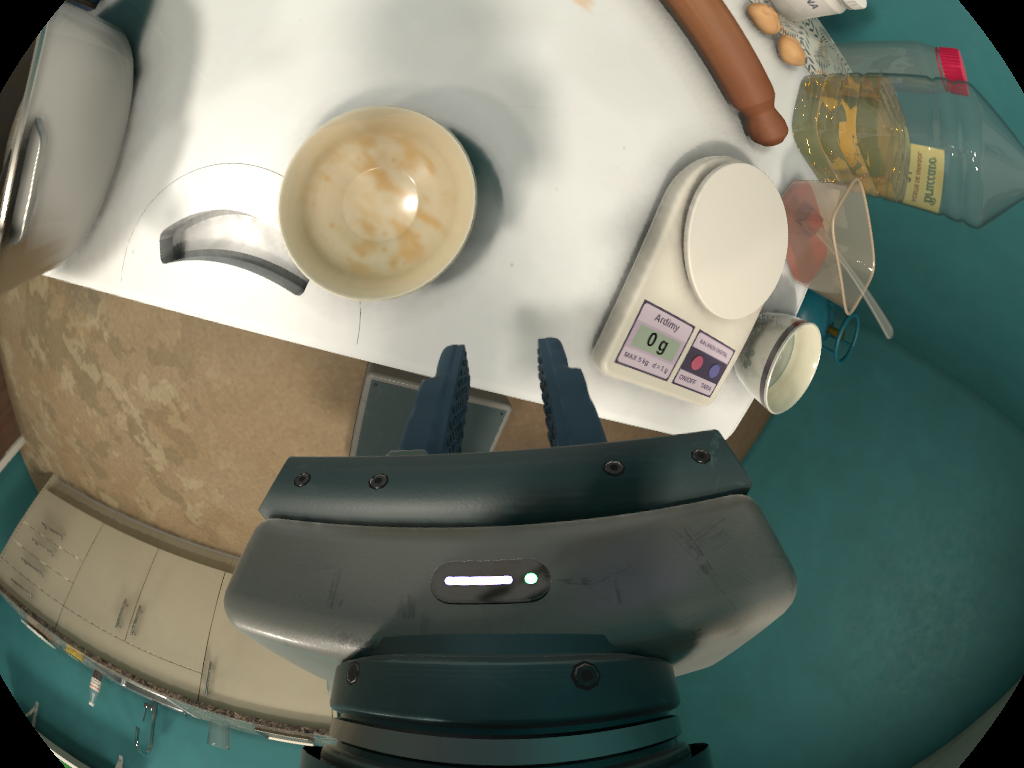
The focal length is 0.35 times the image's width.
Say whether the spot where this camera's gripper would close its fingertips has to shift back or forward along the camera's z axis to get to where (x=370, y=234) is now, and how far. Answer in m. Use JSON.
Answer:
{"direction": "forward", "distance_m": 0.041}

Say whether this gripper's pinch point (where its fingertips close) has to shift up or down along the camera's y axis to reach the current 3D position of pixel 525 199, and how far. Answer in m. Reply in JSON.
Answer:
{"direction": "up", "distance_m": 0.117}

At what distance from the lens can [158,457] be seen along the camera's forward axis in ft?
3.293

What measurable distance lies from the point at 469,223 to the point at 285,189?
0.110m

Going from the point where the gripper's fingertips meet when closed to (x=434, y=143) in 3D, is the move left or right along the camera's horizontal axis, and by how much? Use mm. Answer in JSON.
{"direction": "left", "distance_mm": 41}

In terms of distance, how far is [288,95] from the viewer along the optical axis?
0.145 meters

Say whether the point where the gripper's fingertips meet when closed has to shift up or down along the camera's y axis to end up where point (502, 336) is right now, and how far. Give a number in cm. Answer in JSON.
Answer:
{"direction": "up", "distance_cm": 2.5}

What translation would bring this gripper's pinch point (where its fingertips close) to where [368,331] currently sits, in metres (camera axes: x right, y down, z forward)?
(-0.099, -0.027, 0.077)

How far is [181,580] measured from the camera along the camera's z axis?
3.280 ft

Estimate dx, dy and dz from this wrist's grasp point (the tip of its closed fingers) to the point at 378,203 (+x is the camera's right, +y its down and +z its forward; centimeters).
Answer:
(-8.2, -10.5, 3.3)

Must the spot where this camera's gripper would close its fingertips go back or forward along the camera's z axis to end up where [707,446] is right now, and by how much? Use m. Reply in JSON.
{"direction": "back", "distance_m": 0.091}

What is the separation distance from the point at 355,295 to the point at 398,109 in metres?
0.111

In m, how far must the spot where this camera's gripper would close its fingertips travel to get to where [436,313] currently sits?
0.105

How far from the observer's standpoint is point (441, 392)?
12.3cm

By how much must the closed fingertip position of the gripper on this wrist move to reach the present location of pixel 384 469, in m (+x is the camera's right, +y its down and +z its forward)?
(-0.025, 0.030, -0.089)

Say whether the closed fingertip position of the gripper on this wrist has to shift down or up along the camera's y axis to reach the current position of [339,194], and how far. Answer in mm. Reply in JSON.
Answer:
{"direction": "up", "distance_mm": 109}

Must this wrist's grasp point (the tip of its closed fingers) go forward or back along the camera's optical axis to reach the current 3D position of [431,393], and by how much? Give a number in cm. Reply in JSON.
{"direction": "back", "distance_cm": 4.0}

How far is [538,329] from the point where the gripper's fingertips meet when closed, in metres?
0.117

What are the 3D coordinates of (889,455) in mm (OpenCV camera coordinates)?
(2014, 381, 1090)

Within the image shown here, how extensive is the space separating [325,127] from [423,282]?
0.363 feet
